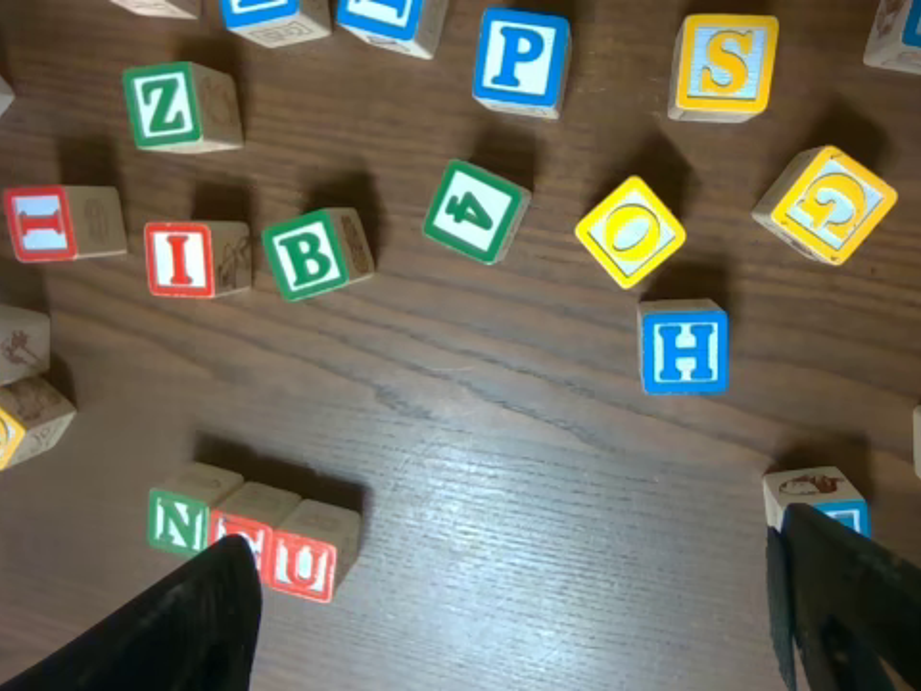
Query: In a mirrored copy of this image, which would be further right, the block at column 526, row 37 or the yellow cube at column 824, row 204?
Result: The block
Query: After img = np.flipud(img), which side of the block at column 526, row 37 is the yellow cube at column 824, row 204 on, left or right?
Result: Right
